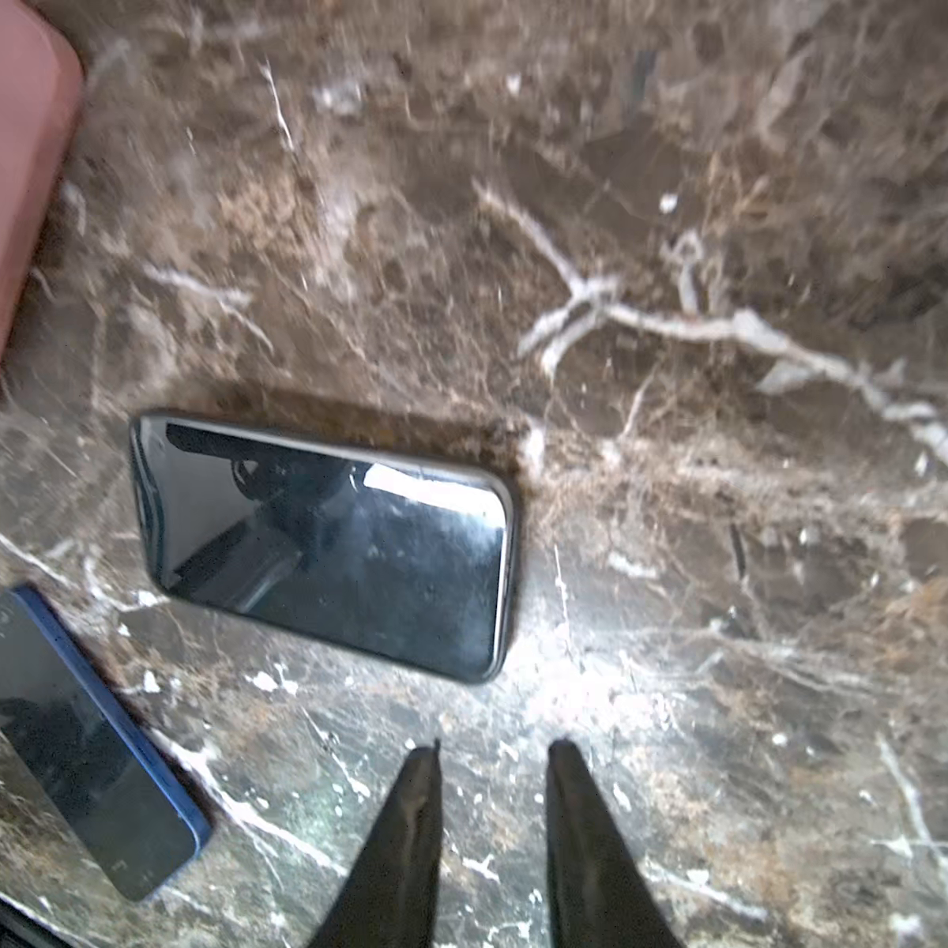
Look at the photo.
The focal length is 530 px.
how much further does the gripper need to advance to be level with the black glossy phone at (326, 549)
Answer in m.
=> 0.095 metres
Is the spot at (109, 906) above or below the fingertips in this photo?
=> below
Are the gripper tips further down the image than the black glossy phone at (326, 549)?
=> yes
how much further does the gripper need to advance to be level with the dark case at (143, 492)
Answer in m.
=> 0.119 metres
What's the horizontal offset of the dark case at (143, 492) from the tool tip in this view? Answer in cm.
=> 13.3 centimetres left
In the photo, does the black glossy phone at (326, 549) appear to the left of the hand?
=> yes
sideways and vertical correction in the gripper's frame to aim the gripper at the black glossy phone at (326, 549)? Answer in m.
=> 0.057 metres left, then 0.020 metres down
